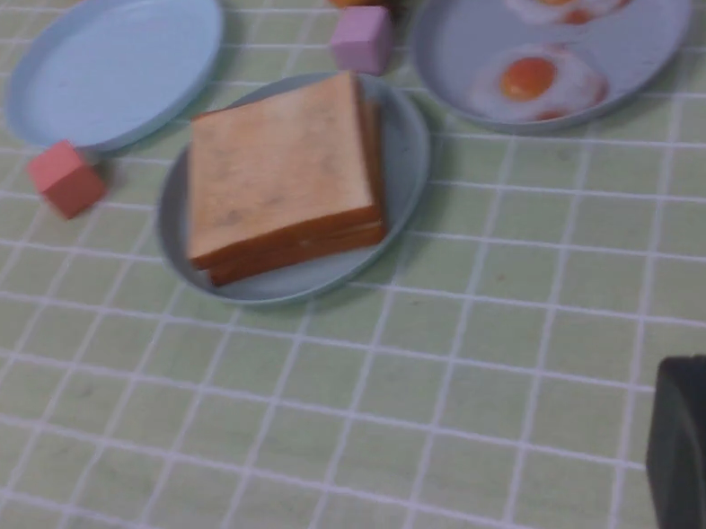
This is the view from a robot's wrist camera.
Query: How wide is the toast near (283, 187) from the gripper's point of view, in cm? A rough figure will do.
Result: Approximately 12 cm.
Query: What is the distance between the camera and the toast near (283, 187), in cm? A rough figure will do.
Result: Approximately 50 cm.
